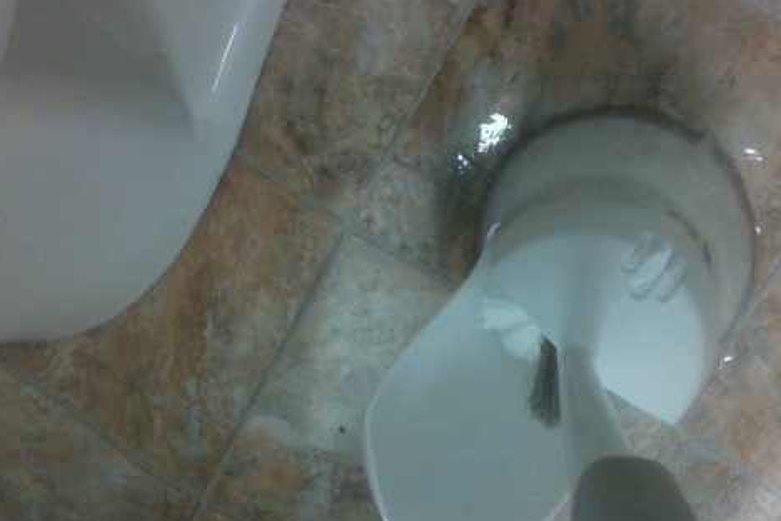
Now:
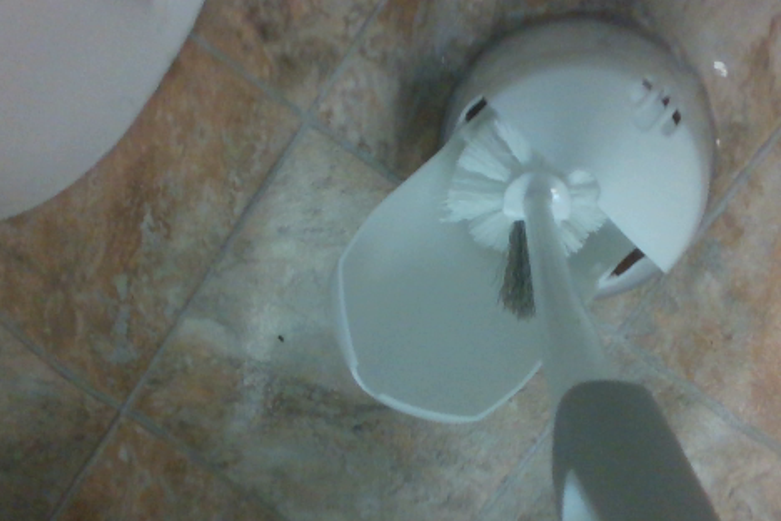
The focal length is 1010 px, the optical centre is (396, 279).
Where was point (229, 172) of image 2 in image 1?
[281, 278]
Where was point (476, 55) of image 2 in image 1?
[506, 156]
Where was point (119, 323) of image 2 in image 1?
[192, 420]
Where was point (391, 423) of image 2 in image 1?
hidden
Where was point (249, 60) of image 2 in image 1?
[290, 173]
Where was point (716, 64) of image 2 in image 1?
[750, 150]
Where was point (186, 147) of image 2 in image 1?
[239, 256]
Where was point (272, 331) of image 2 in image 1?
[333, 424]
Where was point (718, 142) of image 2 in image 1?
[757, 229]
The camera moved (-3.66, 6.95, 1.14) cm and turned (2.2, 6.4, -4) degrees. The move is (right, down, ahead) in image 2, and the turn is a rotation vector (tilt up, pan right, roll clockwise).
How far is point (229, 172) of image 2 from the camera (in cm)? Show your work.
In image 1: (281, 278)
Lens distortion: small
Without the rotation = (281, 278) rotated by (-2.2, -6.4, 4) degrees = (164, 305)
Shift in y = 305 - 172 = 133 px
Pixels from centre = 305 - 279 = 26 px
Depth = (focal length × move down - pixels from centre × move ahead) / shift = (1010 × 6.95 - 26 × 1.14) / 133 = (7019.5 - 29.64) / 133 = 6989.86 / 133 = 52.6 cm
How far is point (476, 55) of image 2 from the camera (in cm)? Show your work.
In image 1: (506, 156)
Lens distortion: small
Without the rotation = (506, 156) rotated by (-2.2, -6.4, 4) degrees = (399, 200)
Shift in y = 200 - 55 = 145 px
Pixels from centre = 200 - 279 = -79 px
Depth = (focal length × move down - pixels from centre × move ahead) / shift = (1010 × 6.95 - (-79) × 1.14) / 145 = (7019.5 - (-90.06)) / 145 = 7109.56 / 145 = 49.0 cm
